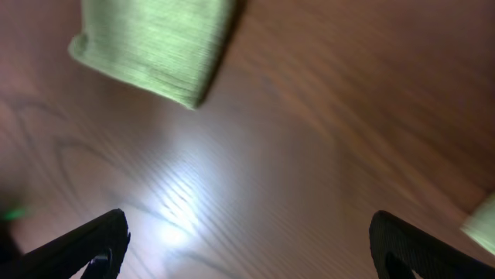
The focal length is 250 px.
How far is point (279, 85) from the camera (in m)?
0.268
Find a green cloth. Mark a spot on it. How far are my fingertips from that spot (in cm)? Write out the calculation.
Where the fingertips would meet: pixel (244, 230), depth: about 9.5 cm
Green cloth: pixel (148, 41), depth: about 26.2 cm
Ahead = object depth - fingertip depth = 26.2 - 9.5 = 16.7 cm
Right of the fingertips: about -10.1 cm
Down from the fingertips: about -13.6 cm
Straight-line distance = sqrt(ahead^2 + right^2 + down^2) = sqrt(16.7^2 + (-10.1)^2 + (-13.6)^2) = 23.8 cm
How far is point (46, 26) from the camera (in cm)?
33.6
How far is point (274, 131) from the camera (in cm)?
27.0
